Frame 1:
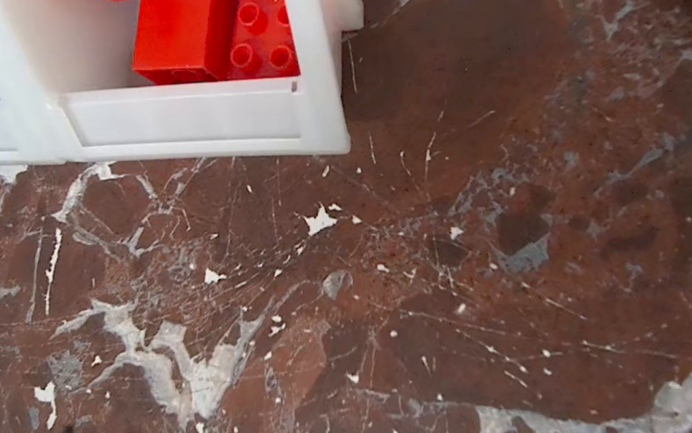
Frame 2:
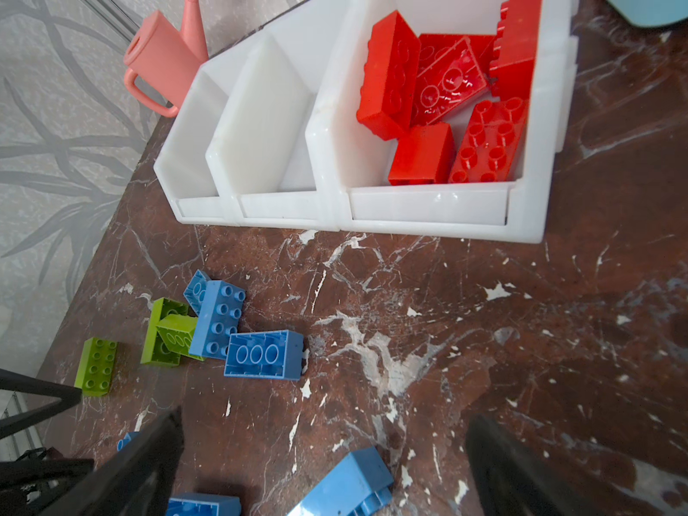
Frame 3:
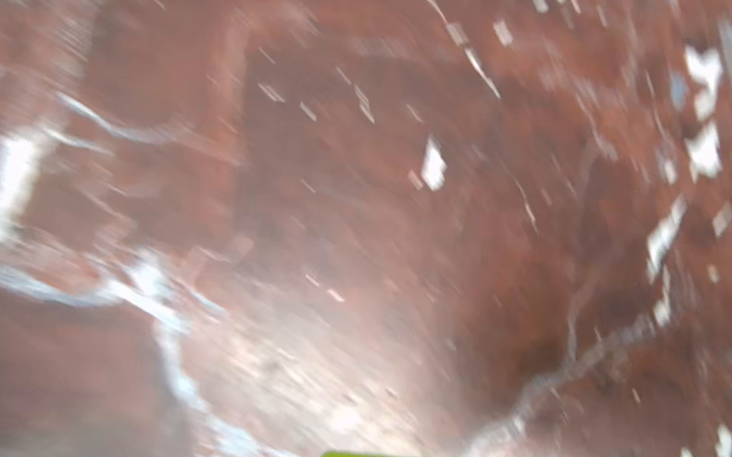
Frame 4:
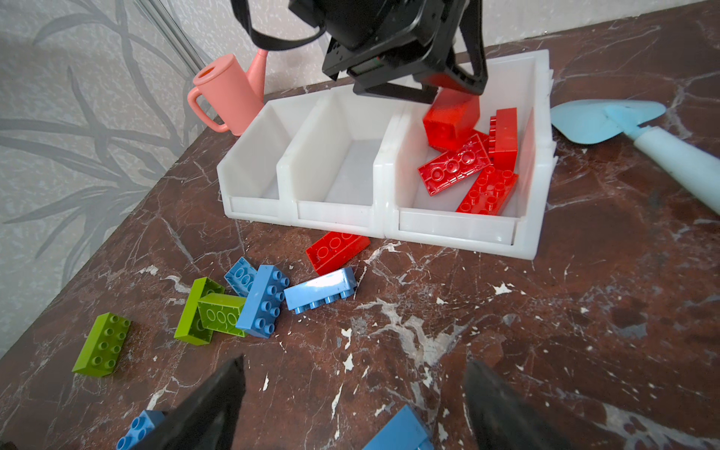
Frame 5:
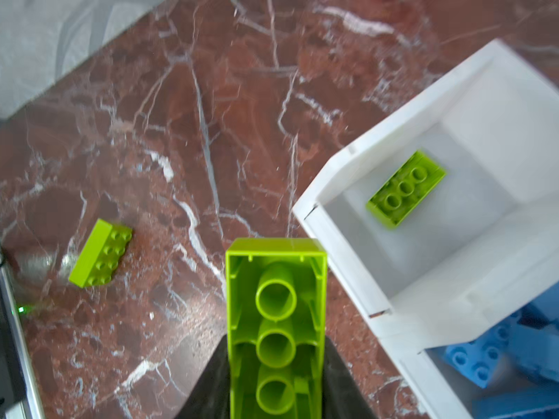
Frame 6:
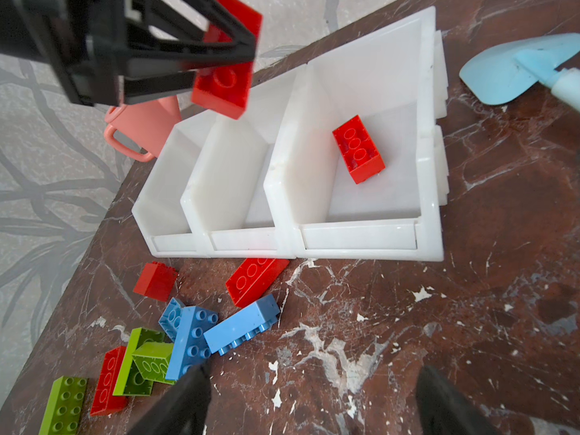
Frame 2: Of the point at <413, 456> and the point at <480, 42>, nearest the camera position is the point at <413, 456>.
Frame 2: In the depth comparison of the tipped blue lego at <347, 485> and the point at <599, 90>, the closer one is the tipped blue lego at <347, 485>.
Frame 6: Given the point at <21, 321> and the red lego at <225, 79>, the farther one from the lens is the point at <21, 321>.
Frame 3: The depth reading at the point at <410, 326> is 16.7 centimetres.
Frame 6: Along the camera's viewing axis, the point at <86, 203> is 70.8 centimetres out.
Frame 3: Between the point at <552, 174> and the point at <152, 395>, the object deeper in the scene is the point at <152, 395>.
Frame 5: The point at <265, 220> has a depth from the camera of 25.0 centimetres.
